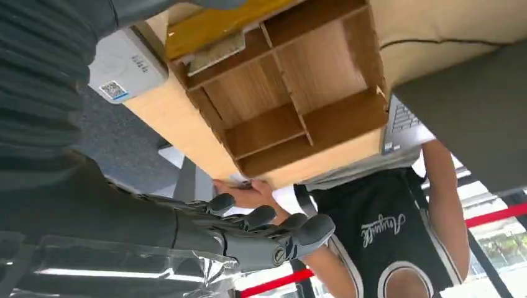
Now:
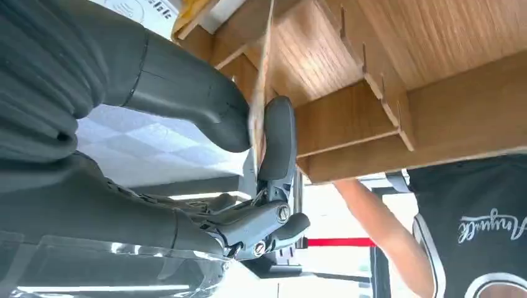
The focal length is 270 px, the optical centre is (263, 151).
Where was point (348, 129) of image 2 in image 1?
[275, 134]
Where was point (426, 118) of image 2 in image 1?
[316, 124]
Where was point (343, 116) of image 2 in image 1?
[270, 128]
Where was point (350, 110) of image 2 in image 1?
[273, 124]
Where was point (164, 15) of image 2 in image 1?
[142, 70]
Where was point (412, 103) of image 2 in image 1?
[307, 118]
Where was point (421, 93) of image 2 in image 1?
[311, 112]
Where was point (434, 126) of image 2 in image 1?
[321, 127]
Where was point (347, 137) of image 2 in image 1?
[275, 139]
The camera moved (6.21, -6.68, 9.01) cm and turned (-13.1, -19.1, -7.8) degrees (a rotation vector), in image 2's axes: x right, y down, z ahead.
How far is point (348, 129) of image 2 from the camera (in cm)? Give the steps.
In image 1: (275, 134)
Lens distortion: small
Without the rotation = (275, 134) rotated by (13.1, 19.1, 7.8) degrees = (380, 74)
Disparity in y = 74 - 129 = -55 px
Pixels from centre = 74 - 151 = -77 px
Depth = (focal length * move down - pixels from centre * move ahead) / disparity = (270 * (-6.68) - (-77) * 9.01) / (-55) = (-1803.6 - (-693.77)) / (-55) = -1109.83 / (-55) = 20.2 cm
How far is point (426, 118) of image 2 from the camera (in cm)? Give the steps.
In image 1: (316, 124)
Lens distortion: small
Without the rotation = (316, 124) rotated by (13.1, 19.1, 7.8) degrees = (435, 66)
Disparity in y = 66 - 118 = -52 px
Pixels from centre = 66 - 151 = -85 px
Depth = (focal length * move down - pixels from centre * move ahead) / disparity = (270 * (-6.68) - (-85) * 9.01) / (-52) = (-1803.6 - (-765.85)) / (-52) = -1037.75 / (-52) = 20.0 cm
